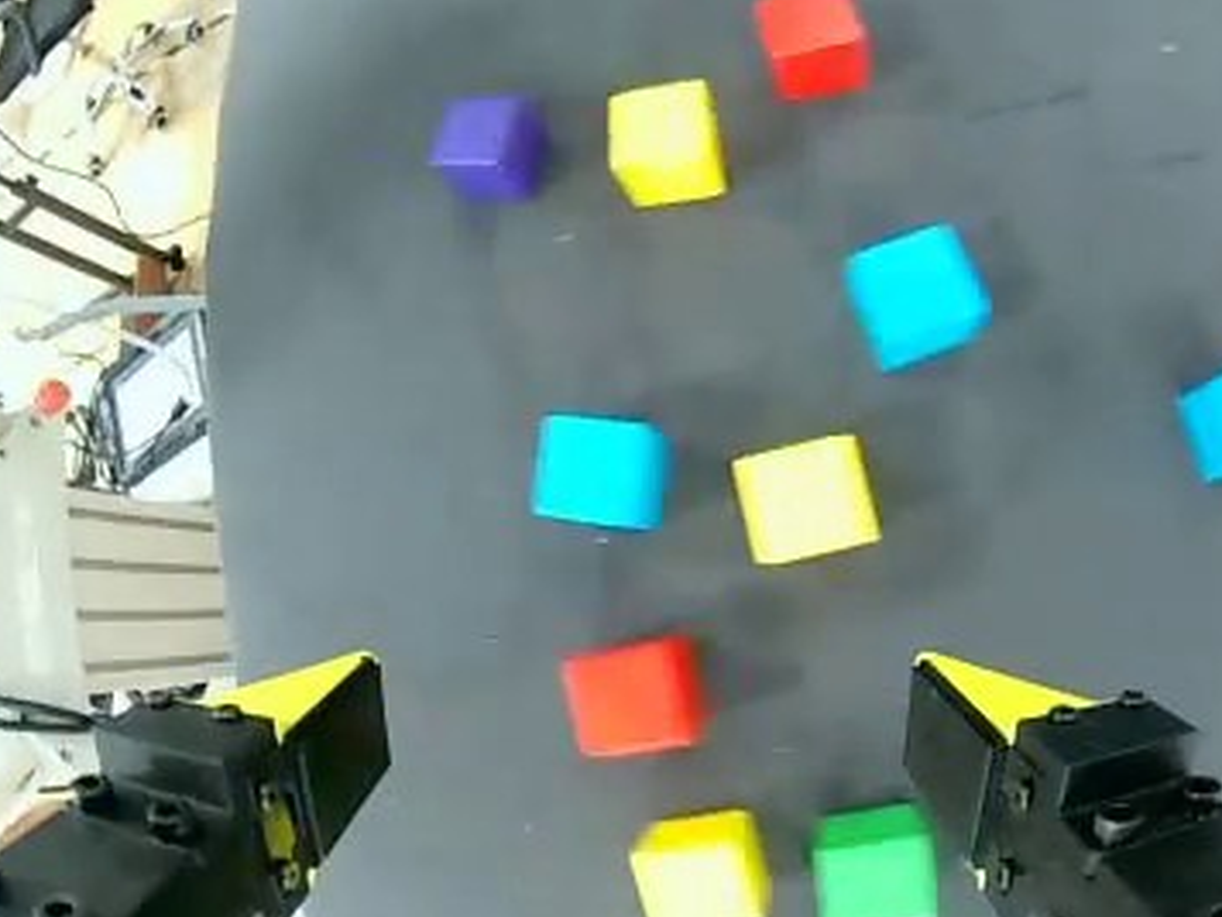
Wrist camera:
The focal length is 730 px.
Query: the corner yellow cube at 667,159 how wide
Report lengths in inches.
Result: 1.4 inches
